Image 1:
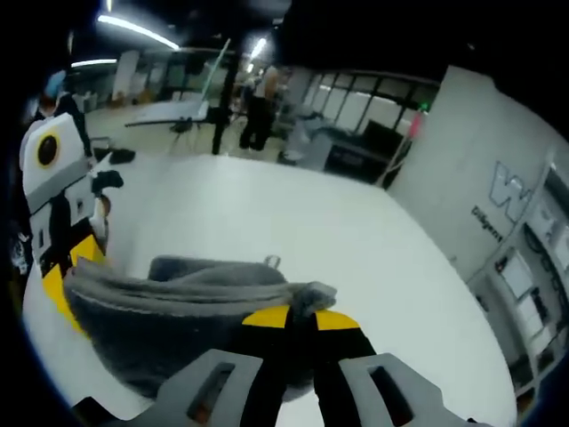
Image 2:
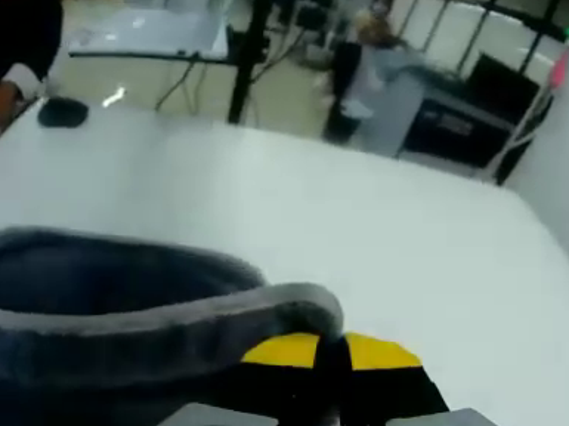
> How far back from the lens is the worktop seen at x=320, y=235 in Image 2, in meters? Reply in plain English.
The worktop seen at x=320, y=235 in Image 2 sits 0.39 m from the camera.
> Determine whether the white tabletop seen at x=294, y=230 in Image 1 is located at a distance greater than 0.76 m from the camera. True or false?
false
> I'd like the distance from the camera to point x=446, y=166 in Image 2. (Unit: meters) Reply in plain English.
The distance between the lens and point x=446, y=166 in Image 2 is 2.12 m.
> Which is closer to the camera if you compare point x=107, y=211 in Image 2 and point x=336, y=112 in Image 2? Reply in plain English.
Between point x=107, y=211 in Image 2 and point x=336, y=112 in Image 2, the one that comes first in depth is point x=107, y=211 in Image 2.
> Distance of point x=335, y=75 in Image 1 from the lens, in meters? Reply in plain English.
The scene depth at point x=335, y=75 in Image 1 is 4.25 m.
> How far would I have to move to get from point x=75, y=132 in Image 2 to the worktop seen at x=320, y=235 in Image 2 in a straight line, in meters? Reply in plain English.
Between point x=75, y=132 in Image 2 and the worktop seen at x=320, y=235 in Image 2, the distance is 0.40 m.
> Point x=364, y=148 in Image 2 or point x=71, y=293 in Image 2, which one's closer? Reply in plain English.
Comparing point x=71, y=293 in Image 2 and point x=364, y=148 in Image 2, the smaller distance from the camera belongs to point x=71, y=293 in Image 2.
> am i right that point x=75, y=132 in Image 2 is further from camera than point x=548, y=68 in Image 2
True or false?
false
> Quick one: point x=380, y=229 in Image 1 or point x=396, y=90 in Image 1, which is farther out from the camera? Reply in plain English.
As for point x=396, y=90 in Image 1 and point x=380, y=229 in Image 1, the farther away is point x=396, y=90 in Image 1.
